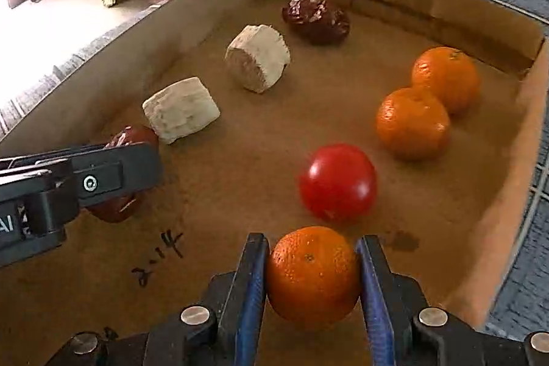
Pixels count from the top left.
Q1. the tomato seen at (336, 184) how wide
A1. Probably around 29 mm.

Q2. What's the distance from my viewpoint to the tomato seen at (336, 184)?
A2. Roughly 133 mm.

